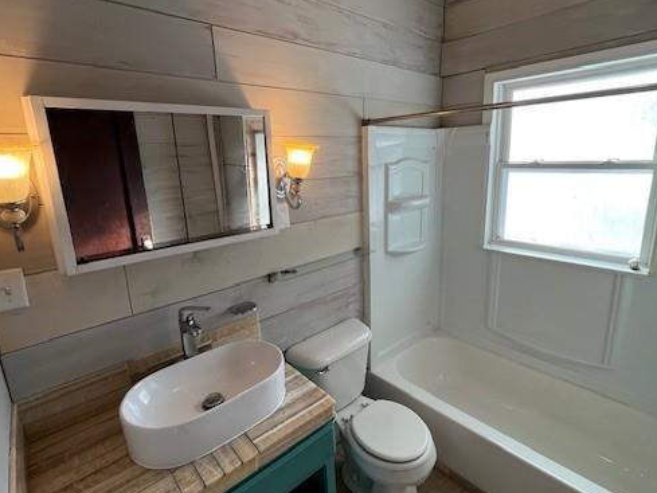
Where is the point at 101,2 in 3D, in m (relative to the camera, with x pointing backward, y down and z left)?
(-1.02, -0.71, 0.65)

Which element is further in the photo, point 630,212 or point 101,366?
point 630,212

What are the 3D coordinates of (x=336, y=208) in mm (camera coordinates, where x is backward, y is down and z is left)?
(-1744, -189, -43)

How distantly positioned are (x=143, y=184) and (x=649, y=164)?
2.12m

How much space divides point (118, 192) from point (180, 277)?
359 mm

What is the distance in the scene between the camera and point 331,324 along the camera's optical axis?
1.85 metres

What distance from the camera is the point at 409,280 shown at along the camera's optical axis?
2.20 meters

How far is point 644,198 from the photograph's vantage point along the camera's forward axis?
1.63m

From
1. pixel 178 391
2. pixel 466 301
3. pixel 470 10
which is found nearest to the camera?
pixel 178 391

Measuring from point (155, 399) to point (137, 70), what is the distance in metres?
1.03

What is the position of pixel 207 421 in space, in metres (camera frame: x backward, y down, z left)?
(-0.99, 0.46, 0.32)

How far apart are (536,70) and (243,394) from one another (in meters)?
2.02

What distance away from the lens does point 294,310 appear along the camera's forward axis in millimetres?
1679

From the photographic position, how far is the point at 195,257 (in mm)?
1322

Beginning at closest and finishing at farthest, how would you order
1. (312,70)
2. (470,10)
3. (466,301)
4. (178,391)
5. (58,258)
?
1. (58,258)
2. (178,391)
3. (312,70)
4. (470,10)
5. (466,301)

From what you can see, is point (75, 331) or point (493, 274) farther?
point (493, 274)

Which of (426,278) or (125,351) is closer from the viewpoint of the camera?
(125,351)

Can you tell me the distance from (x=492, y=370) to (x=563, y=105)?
5.25 ft

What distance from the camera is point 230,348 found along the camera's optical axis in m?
1.34

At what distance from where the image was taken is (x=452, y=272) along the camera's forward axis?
236 cm

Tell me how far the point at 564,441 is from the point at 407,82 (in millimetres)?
2115

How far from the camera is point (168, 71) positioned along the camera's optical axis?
1159 millimetres

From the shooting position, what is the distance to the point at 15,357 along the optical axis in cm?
106
